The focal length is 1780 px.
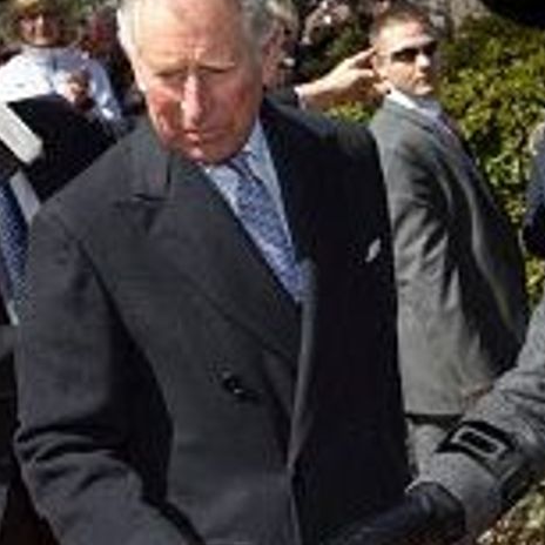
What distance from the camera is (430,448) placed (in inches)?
205

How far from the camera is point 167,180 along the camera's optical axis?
2.73 meters

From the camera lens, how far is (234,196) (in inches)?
109

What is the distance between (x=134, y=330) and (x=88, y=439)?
178 mm

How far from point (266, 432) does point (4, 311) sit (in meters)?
1.31

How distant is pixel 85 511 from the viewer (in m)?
2.59

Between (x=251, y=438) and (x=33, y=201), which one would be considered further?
(x=33, y=201)

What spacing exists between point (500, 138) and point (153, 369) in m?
4.69

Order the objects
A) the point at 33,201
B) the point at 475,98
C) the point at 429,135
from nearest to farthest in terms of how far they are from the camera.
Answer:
the point at 33,201 → the point at 429,135 → the point at 475,98

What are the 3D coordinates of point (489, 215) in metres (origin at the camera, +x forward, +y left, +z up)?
(5.24, -0.64, 0.17)

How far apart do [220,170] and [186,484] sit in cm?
49

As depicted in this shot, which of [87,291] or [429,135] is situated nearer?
[87,291]

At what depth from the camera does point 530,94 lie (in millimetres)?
7184

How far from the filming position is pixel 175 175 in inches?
107

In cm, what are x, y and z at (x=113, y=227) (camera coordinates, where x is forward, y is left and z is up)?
(270, 24, 7)

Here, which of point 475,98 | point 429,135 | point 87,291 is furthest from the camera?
point 475,98

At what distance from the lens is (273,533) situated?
2.68 m

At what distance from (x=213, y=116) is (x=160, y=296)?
0.28 meters

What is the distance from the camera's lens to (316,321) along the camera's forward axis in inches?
107

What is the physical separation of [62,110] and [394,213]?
1.24 m

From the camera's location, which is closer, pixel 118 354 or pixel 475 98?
pixel 118 354

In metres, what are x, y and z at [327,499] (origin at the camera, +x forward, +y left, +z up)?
(2.73, -0.08, -0.35)

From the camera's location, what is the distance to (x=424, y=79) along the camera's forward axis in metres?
5.26
